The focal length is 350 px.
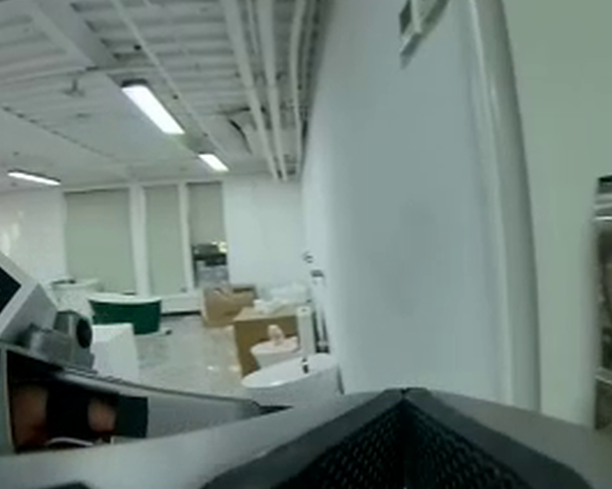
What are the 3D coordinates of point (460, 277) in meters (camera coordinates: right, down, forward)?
(0.198, 0.046, 0.418)

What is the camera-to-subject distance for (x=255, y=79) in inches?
92.37

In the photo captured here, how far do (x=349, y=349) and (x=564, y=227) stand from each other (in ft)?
5.296

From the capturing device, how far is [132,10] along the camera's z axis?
169.9cm

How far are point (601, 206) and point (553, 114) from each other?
6.8cm

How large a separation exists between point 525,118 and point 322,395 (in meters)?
2.456

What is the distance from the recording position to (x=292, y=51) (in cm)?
186.3

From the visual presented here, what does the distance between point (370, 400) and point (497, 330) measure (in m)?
0.270

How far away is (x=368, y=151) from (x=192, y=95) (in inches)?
96.87

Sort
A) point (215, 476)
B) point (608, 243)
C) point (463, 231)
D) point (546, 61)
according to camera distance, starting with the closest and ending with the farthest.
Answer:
point (215, 476) → point (608, 243) → point (546, 61) → point (463, 231)

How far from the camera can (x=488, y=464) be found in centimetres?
6.2

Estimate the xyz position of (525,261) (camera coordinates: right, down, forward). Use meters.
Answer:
(0.183, 0.017, 0.255)

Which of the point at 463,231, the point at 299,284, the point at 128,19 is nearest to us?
the point at 463,231

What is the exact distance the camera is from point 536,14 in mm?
160

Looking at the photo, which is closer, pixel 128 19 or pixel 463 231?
pixel 463 231

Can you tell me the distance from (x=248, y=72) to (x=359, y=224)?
1615 mm

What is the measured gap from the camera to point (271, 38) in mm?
1769

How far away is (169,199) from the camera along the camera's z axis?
4591mm

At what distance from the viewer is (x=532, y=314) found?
0.252 m

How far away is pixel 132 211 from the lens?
4.476 meters

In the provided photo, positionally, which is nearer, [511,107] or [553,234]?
[553,234]

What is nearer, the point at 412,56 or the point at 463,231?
the point at 463,231

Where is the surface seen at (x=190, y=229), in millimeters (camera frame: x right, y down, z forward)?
(-1488, -184, 4577)
